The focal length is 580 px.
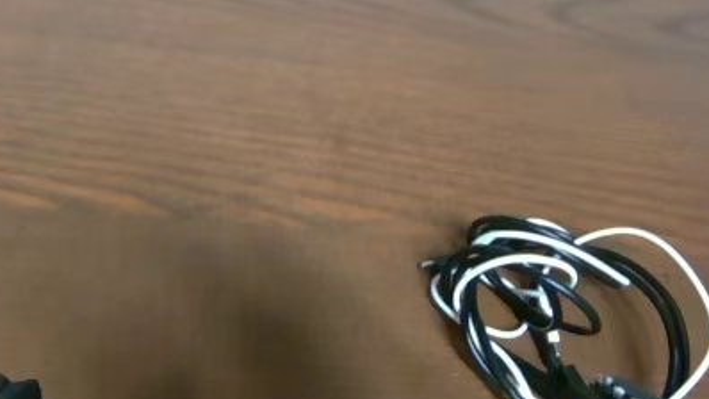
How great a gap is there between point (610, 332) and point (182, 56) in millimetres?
311

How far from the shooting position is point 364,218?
332 mm

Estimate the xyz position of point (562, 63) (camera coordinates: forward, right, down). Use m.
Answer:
(0.466, 0.160, -0.106)

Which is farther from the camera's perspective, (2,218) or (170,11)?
(170,11)

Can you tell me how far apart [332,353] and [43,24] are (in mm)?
299

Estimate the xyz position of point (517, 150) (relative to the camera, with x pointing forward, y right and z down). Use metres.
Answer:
(0.392, 0.106, -0.032)

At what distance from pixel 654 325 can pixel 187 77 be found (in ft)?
1.032

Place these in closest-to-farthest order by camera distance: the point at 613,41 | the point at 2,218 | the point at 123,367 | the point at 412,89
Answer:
the point at 123,367 → the point at 2,218 → the point at 412,89 → the point at 613,41

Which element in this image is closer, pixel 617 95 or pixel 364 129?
pixel 364 129

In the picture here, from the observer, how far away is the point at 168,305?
274 millimetres

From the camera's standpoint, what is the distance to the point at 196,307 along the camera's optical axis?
27.7cm

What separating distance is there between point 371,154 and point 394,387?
0.485ft

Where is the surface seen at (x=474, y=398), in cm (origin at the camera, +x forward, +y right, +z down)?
(27.9, 5.6, 9.4)

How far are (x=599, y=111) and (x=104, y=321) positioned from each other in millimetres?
363

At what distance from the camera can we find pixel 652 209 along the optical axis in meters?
0.384

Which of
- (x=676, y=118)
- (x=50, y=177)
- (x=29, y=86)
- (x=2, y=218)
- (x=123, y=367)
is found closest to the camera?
(x=123, y=367)

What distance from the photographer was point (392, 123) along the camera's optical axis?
38.5 centimetres

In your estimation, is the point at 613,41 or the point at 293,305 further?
the point at 613,41

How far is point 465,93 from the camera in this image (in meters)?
0.420

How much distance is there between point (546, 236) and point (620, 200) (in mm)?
134

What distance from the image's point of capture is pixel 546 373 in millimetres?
292

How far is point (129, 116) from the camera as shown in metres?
0.344

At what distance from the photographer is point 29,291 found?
0.264 meters
